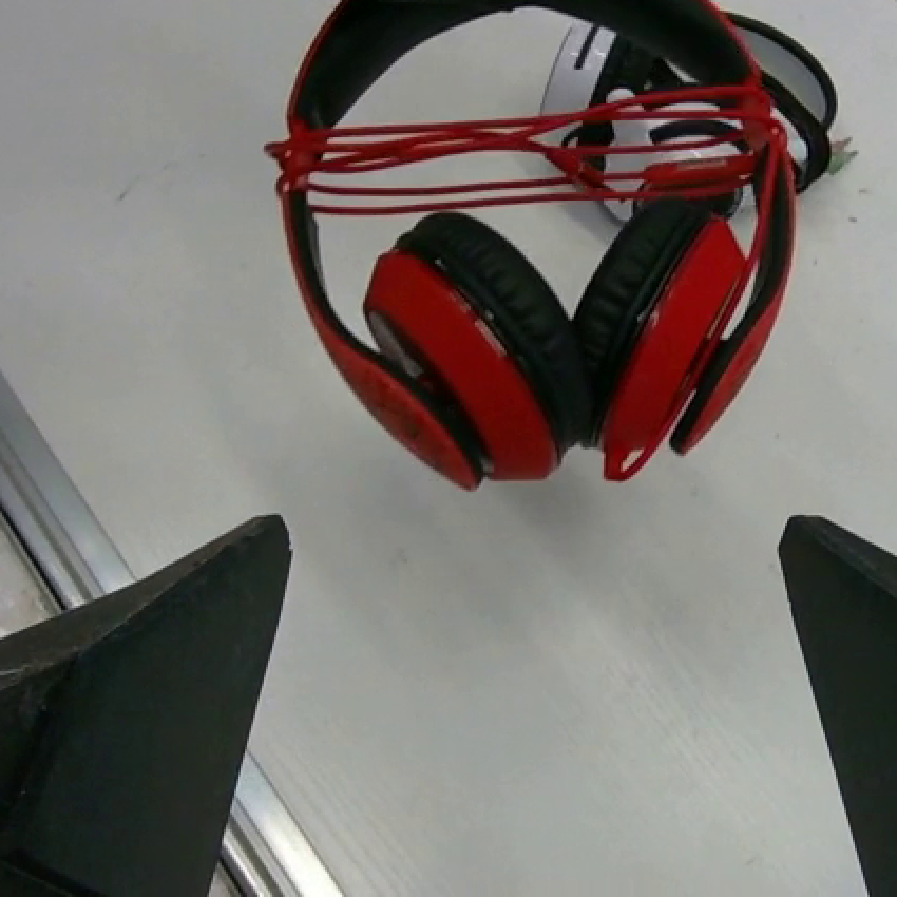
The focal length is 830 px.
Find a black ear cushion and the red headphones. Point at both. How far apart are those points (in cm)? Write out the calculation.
Black ear cushion: at (488, 273), depth ~ 23.6 cm
Red headphones: at (488, 380), depth ~ 23.7 cm
Gap across the image ~ 3.1 cm
Depth gap = 23.7 - 23.6 = 0.1 cm
Straight-line distance = sqrt(gap across the image**2 + depth gap**2) = sqrt(3.1**2 + 0.1**2) = 3.1 cm
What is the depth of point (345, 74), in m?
0.286
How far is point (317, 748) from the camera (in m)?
0.407
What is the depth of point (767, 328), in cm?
27.1
